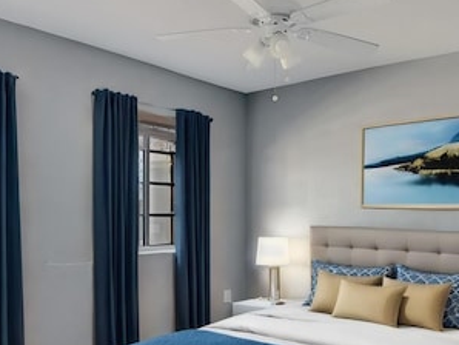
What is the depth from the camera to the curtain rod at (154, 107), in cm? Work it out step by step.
Edge pixels: (137, 107), (175, 111)
Real span across the line of sight ≈ 34.3 cm
Span in pixels = √((175 − 137)² + (111 − 107)²) = 38 px
Focal length ≈ 490 px
Distance = focal length × real span ÷ span in pixels = 490 × 34.3 ÷ 38 = 442.3 cm
